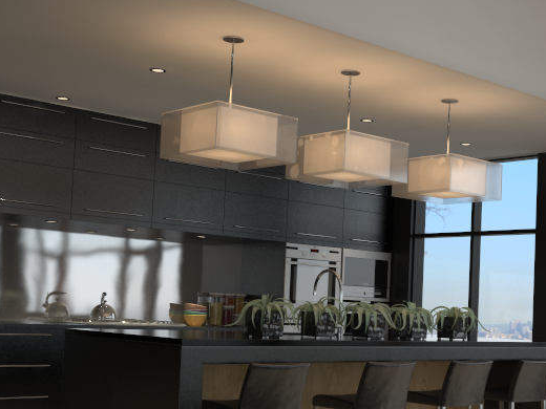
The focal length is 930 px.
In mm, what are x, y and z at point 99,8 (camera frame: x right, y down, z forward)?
(-887, -1005, 4991)

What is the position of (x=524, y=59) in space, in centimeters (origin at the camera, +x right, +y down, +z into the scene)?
(168, -98, 614)

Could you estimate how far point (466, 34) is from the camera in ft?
18.9

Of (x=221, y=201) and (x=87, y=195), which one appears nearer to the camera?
(x=87, y=195)

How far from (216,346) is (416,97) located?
2752mm

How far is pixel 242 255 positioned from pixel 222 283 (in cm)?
36

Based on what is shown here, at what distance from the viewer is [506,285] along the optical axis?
8.53 meters

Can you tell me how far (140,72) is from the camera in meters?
6.29

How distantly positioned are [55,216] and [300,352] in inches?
127

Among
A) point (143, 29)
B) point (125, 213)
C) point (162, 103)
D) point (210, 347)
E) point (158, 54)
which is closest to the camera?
point (210, 347)

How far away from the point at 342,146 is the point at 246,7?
3.57 ft

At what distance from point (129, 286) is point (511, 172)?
3.69 m

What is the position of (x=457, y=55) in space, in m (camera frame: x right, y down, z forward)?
(1.14, -0.92, 5.71)

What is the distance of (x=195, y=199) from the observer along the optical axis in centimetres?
817

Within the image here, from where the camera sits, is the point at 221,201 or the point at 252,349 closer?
the point at 252,349

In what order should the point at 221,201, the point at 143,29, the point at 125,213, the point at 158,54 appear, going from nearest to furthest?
1. the point at 143,29
2. the point at 158,54
3. the point at 125,213
4. the point at 221,201

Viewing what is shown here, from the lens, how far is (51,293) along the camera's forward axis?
805 centimetres

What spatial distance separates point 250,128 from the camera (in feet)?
16.5

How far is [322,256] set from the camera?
9.03 m

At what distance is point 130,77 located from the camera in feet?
21.1

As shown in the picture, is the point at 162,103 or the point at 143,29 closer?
the point at 143,29

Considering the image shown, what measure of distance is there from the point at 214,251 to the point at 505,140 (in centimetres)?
303

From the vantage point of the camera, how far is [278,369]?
4.53 m
